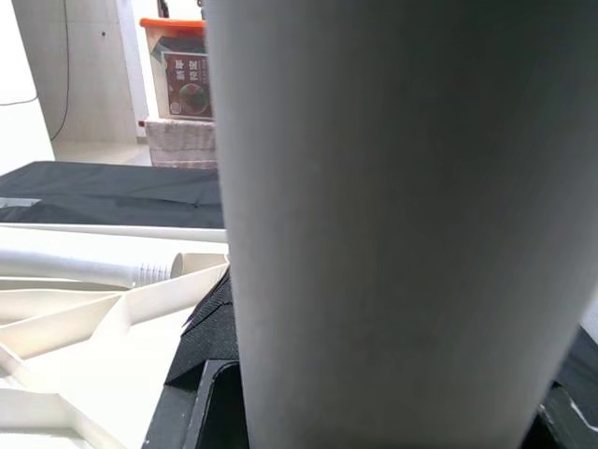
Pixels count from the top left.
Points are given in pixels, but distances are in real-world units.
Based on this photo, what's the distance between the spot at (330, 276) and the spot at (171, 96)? 124.0 cm
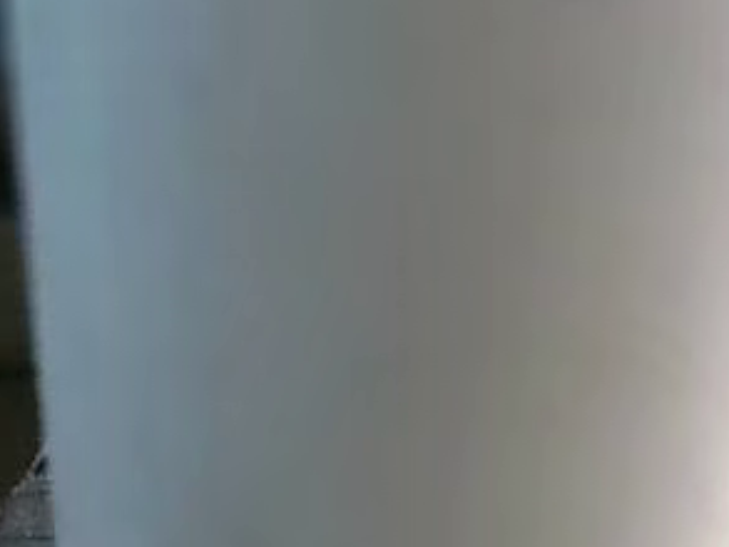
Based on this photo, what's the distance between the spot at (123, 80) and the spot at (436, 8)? 1.4 cm
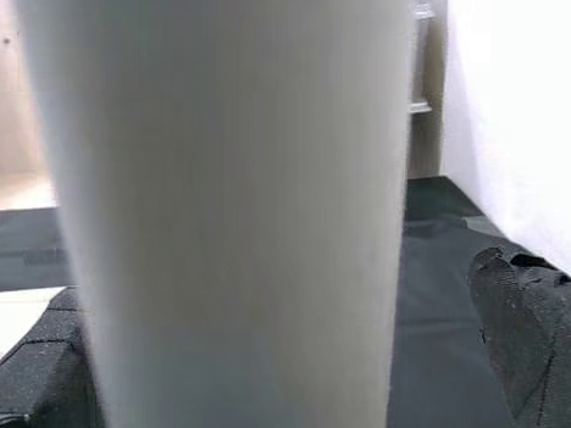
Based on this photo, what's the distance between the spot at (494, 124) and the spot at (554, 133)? 12.6 cm
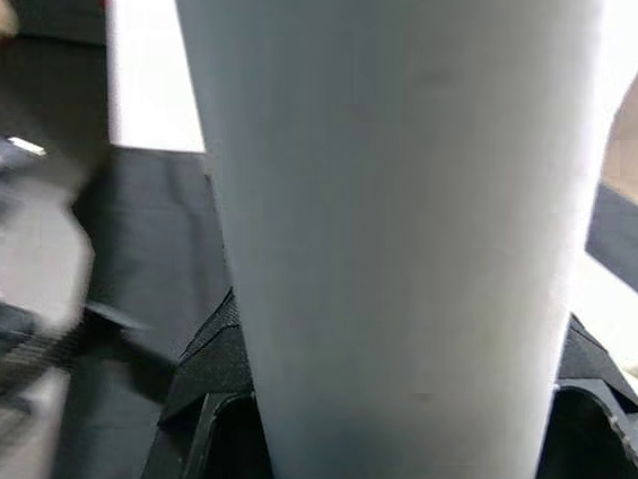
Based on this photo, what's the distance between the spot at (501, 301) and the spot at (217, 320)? 4.5 cm
